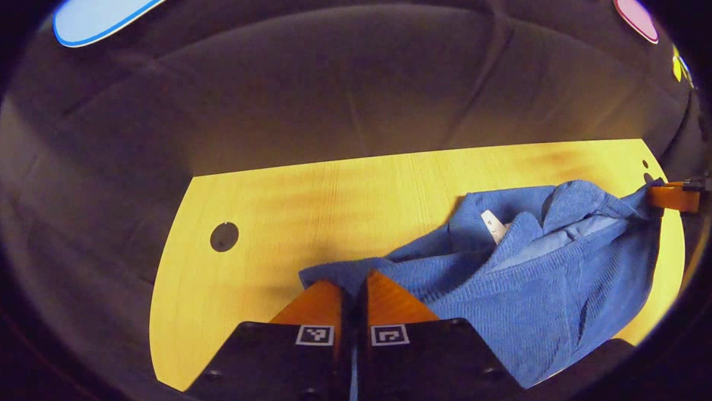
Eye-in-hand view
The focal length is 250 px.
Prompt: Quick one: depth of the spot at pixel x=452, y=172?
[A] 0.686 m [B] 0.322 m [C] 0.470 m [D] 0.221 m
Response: B

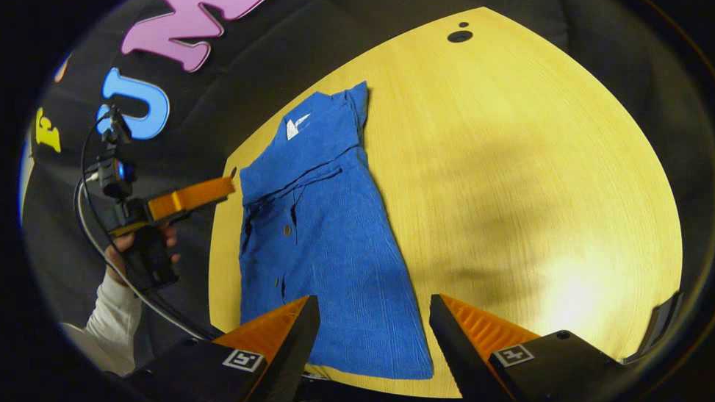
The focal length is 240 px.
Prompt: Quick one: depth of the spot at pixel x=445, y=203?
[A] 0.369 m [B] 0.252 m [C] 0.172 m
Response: B

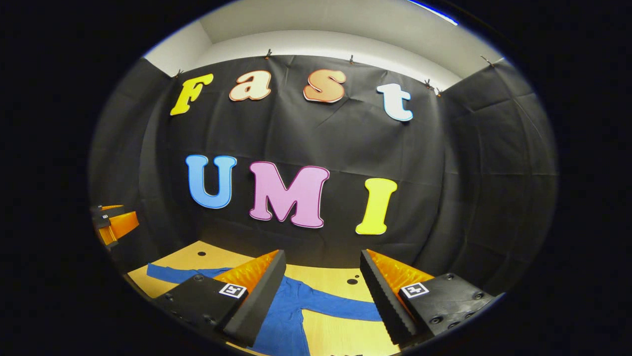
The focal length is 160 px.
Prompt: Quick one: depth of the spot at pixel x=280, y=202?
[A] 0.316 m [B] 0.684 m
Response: B

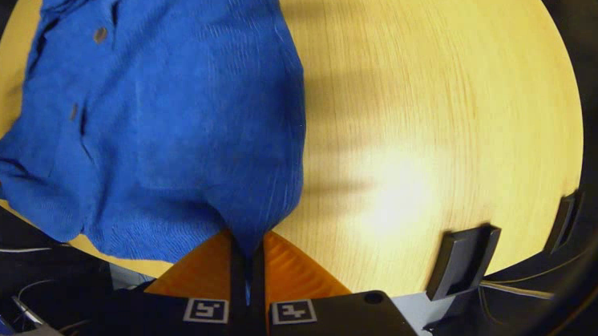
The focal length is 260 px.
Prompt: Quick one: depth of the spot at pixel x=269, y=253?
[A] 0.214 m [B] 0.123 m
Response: B

